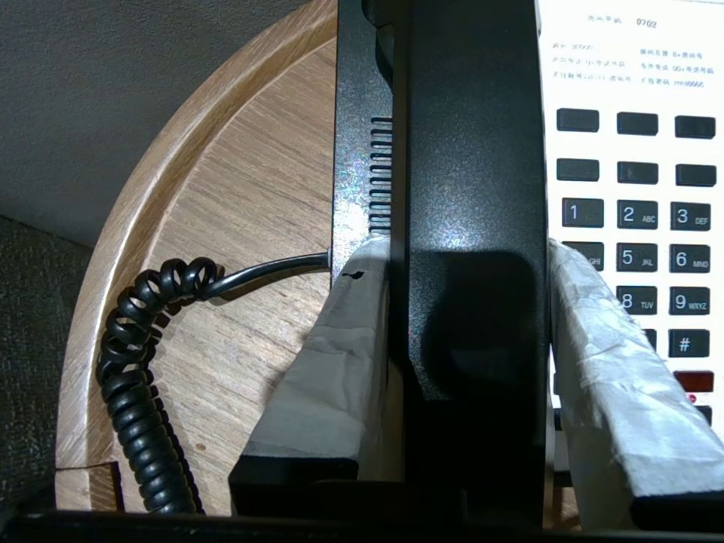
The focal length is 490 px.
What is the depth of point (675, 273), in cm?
17.1
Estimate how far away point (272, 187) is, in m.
0.21
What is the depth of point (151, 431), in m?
0.18
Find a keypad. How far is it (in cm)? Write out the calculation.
Pixel: (636, 210)
Edge pixels: (618, 214), (657, 214)
Apparent size = 657 - 618 = 39 px
Physical size ≈ 1.4 cm
Depth = focal length × physical size / apparent size = 490 × 1.4 / 39 = 17.6 cm
